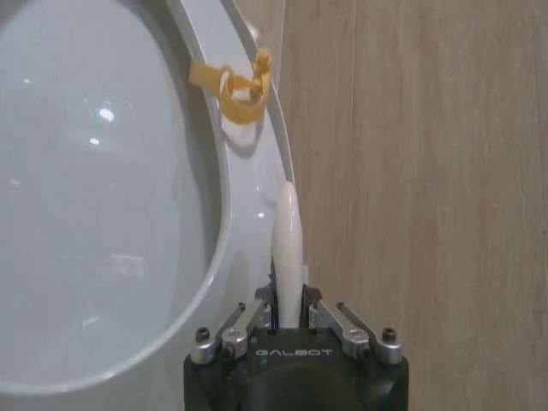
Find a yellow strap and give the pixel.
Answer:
(237, 83)

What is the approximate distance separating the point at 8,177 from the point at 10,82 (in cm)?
6.0

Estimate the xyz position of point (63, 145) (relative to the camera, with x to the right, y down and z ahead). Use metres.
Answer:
(-0.182, -0.041, 0.234)

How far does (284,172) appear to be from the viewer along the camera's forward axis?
1.024 ft

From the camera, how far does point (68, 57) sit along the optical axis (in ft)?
0.820

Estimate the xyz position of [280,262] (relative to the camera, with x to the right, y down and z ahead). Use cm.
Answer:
(0.2, 2.7, 18.7)

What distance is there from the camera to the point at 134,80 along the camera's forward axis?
0.937 ft

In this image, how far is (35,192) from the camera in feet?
0.709

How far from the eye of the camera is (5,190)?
20.5cm

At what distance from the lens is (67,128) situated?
239 millimetres

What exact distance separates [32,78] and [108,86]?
0.184ft

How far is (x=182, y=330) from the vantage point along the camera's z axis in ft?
0.655

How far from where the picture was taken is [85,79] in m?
0.255
